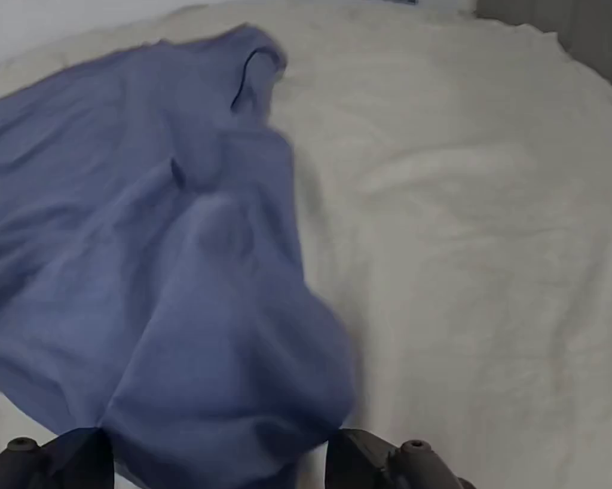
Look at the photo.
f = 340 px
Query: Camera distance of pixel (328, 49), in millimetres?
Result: The distance from the camera to pixel (328, 49) is 401 mm.
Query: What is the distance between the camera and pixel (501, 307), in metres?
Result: Relative to the camera, pixel (501, 307) sits at a depth of 0.16 m.
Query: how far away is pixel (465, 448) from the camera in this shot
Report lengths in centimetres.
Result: The estimated depth of pixel (465, 448) from the camera is 12 cm.
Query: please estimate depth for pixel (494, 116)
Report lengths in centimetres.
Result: In camera coordinates, pixel (494, 116) has a depth of 30 cm.
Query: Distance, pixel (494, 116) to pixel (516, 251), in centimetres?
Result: The actual distance between pixel (494, 116) and pixel (516, 251) is close to 18 cm.
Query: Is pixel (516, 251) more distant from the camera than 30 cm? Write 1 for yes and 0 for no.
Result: 0
